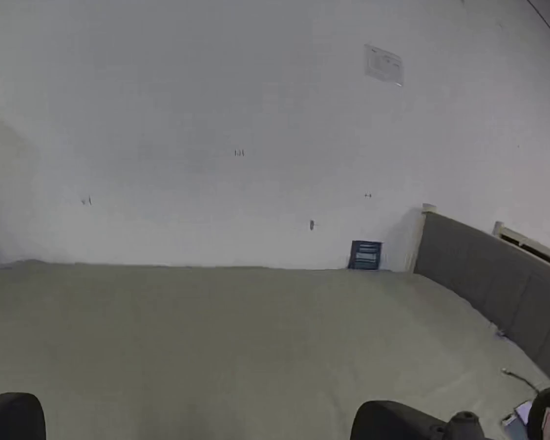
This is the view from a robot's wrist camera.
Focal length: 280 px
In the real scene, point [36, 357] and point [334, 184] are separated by 1227 millimeters, point to point.
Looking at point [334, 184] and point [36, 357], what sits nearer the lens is point [36, 357].
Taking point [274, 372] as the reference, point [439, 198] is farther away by 857 millimeters.
